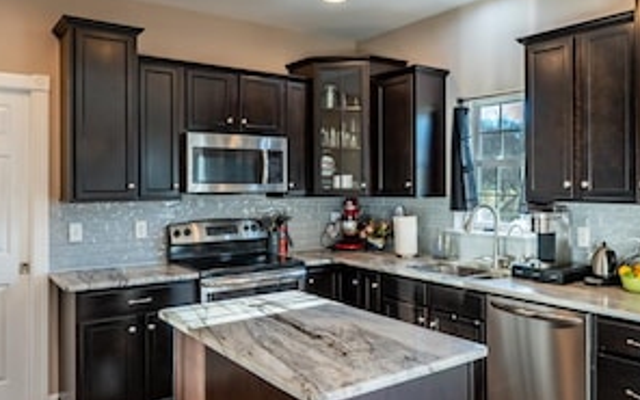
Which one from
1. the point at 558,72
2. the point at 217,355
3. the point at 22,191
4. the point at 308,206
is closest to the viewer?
the point at 217,355

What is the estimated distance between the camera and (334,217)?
16.8 feet

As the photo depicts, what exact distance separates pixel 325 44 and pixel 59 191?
2.58 m

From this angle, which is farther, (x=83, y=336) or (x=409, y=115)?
(x=409, y=115)

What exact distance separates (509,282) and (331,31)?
9.23 ft

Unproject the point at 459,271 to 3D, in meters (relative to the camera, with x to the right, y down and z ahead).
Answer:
(0.97, 0.48, 3.81)

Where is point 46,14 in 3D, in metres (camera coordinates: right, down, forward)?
(-1.77, -1.22, 3.93)

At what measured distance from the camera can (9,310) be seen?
12.6 feet

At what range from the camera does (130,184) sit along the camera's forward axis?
12.8 feet

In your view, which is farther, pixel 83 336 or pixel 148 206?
pixel 148 206

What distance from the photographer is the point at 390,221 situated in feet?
16.3

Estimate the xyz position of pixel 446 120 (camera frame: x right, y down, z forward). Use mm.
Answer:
(1006, -625, 4371)

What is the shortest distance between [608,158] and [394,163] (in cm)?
179

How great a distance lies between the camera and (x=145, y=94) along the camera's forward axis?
13.0 ft

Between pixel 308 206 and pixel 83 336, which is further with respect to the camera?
pixel 308 206

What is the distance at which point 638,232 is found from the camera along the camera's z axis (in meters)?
3.09

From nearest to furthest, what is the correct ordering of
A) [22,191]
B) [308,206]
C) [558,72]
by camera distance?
[558,72] → [22,191] → [308,206]

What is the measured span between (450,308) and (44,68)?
3.06 meters

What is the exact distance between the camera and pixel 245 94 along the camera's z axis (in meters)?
4.38

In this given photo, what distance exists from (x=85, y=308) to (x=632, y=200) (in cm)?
314

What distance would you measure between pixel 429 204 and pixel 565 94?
159cm

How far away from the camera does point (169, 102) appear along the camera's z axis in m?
4.07

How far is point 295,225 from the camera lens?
492cm
